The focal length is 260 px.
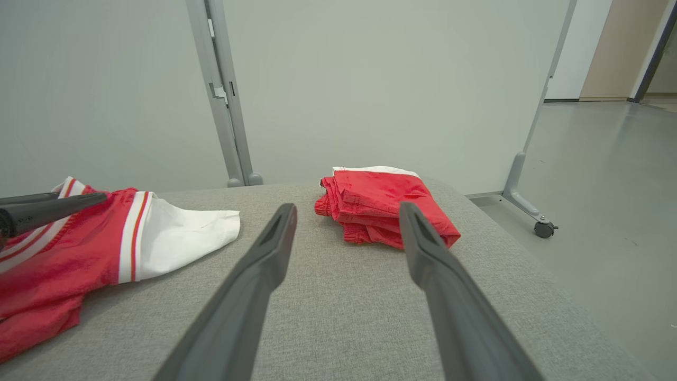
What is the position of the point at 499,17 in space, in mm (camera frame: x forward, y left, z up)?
(677, -438, 470)

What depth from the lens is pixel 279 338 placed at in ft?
0.68

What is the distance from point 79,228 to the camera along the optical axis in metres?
0.24

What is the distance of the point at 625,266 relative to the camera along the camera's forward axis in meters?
0.74

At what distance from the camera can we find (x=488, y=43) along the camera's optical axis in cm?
70.7

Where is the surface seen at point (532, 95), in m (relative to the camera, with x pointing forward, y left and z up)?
(0.808, -0.627, 0.306)

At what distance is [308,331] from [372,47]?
66.7 cm

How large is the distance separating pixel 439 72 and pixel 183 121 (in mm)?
699

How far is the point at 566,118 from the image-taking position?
220.8 centimetres

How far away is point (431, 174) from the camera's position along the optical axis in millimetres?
880

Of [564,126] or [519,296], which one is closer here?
[519,296]

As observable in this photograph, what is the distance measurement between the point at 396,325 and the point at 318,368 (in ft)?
0.24

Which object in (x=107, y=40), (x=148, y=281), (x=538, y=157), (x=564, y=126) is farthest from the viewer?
(x=564, y=126)

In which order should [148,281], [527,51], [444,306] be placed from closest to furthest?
[444,306]
[148,281]
[527,51]

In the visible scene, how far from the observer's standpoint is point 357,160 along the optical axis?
0.80 metres

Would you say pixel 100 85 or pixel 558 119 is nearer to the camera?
pixel 100 85

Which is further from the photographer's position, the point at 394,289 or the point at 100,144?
the point at 100,144

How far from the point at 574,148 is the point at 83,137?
2353mm

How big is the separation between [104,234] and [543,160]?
186.3 centimetres

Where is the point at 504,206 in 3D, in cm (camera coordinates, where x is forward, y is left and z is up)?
(105.0, -68.5, -6.4)

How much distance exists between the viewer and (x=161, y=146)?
669 millimetres

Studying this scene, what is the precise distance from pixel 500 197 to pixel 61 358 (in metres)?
1.23

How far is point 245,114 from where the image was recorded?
68.2cm
